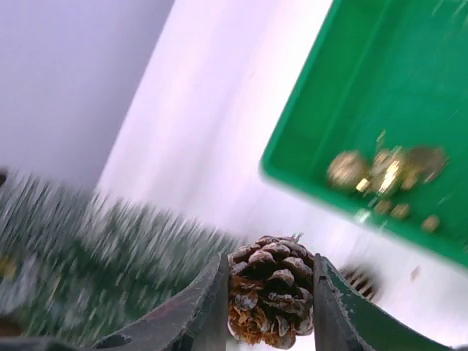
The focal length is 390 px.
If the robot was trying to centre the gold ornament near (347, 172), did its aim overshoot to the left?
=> yes
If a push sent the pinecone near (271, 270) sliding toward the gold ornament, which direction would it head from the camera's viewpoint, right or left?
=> right
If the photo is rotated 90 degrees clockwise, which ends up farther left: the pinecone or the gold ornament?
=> the pinecone
